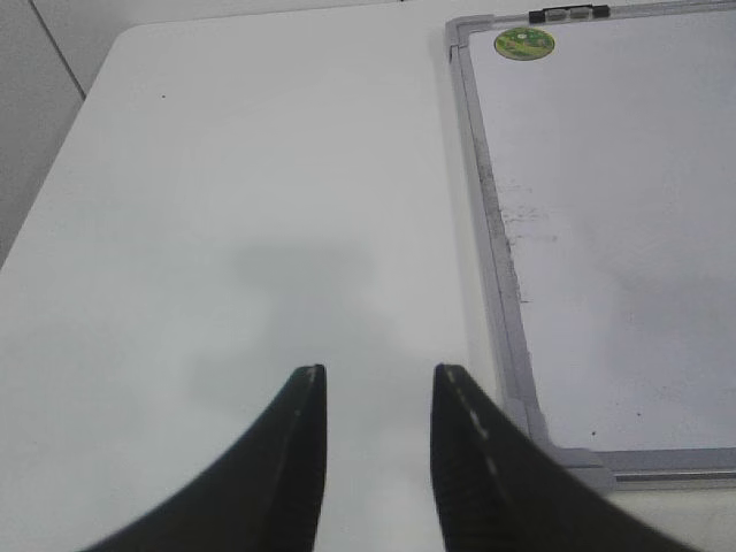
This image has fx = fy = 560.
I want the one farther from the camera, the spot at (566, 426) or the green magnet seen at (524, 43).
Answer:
My answer is the green magnet seen at (524, 43).
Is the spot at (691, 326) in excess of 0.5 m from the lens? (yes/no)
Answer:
no
